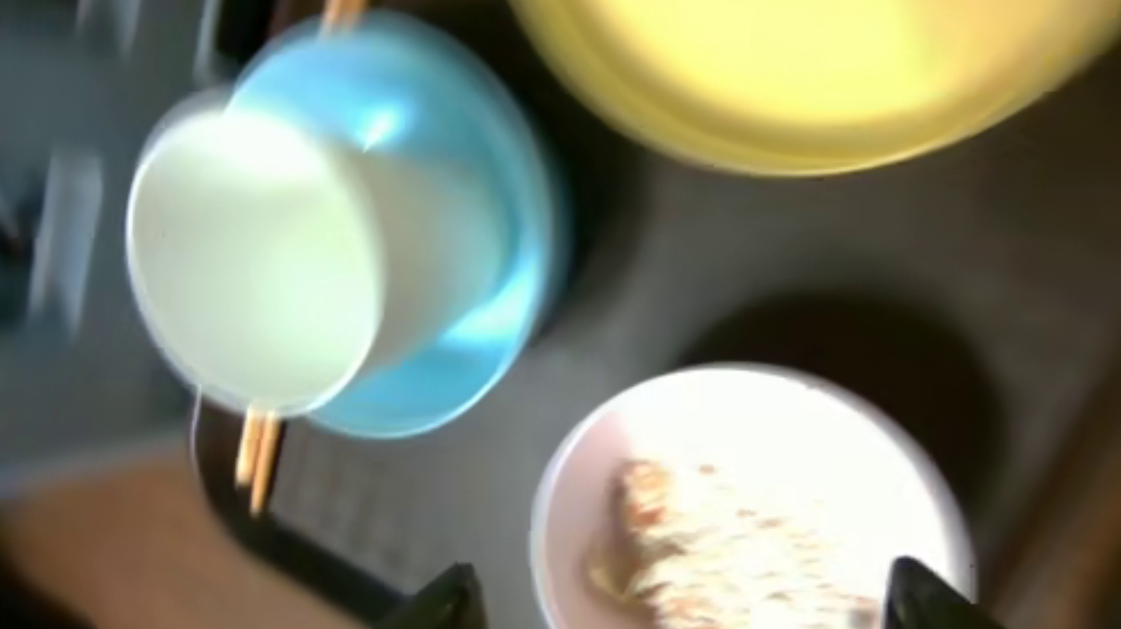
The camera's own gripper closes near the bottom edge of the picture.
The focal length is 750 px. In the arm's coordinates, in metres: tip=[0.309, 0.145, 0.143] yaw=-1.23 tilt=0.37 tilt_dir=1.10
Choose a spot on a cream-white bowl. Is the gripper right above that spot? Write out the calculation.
Cream-white bowl: pixel (872, 460)
Going straight down, the gripper lands at: (784, 405)
Offset right in the picture: about 0.026 m
Offset up in the picture: about -0.017 m
Picture right, in the arm's axes = (cos(yaw), sin(yaw)) = (cos(-1.23), sin(-1.23)) = (0.334, -0.942)
Picture up, in the arm's axes = (-sin(yaw), cos(yaw)) = (0.942, 0.334)
Move = offset right * picture right + offset up * picture up = 0.026 * (0.334, -0.942) + (-0.017) * (0.942, 0.334) = (-0.007, -0.030) m
Goal = tip + move = (0.309, 0.145) + (-0.007, -0.030) = (0.302, 0.115) m
Length of the move = sqrt((-0.007)^2 + (-0.030)^2) = 0.031 m
Lined up (within 0.02 m)? 0.031 >= 0.02, so no
